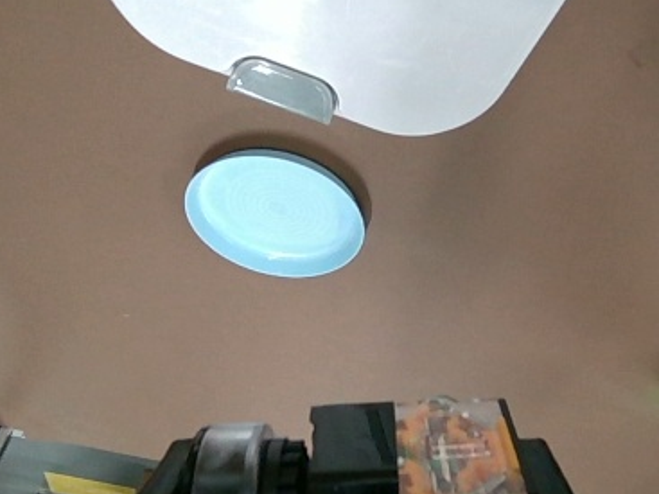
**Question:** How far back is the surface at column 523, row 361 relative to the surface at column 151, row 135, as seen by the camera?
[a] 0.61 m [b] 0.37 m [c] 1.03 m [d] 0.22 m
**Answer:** d

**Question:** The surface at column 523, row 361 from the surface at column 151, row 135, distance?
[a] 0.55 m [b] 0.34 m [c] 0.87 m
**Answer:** a

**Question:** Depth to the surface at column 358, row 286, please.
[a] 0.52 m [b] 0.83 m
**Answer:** b

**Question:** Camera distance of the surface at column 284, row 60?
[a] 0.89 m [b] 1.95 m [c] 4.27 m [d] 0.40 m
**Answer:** d

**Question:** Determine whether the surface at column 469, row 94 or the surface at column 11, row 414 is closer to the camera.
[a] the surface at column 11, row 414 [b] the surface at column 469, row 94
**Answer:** b

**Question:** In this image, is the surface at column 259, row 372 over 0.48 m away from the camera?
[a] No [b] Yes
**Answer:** b

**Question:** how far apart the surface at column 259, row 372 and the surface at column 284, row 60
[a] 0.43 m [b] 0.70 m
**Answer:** b

